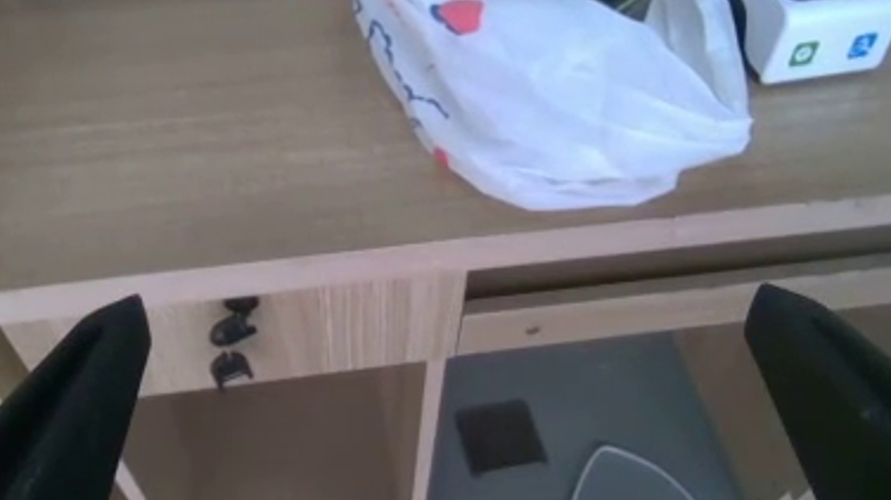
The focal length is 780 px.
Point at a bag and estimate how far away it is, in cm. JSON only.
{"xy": [574, 100], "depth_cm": 41.1}
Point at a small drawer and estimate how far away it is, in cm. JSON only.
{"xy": [359, 325], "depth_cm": 52.6}
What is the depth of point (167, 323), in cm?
48.5
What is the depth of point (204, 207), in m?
0.462
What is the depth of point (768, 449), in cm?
103.8
